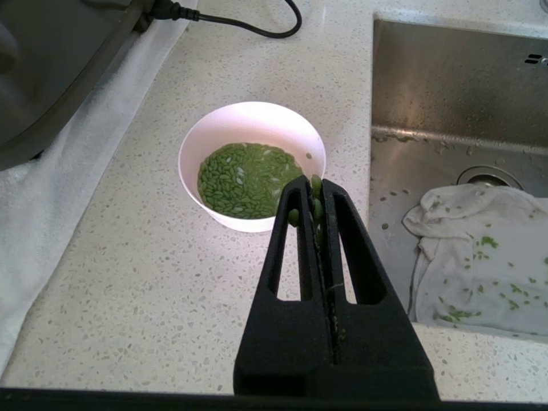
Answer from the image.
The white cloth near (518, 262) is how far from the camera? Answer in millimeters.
510 mm.
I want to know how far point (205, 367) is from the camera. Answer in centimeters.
26.4 cm.
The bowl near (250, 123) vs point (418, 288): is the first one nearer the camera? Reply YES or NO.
YES.
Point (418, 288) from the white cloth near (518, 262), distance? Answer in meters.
0.151 m.
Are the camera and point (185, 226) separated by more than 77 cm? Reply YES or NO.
NO.
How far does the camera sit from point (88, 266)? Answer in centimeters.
30.0 cm.
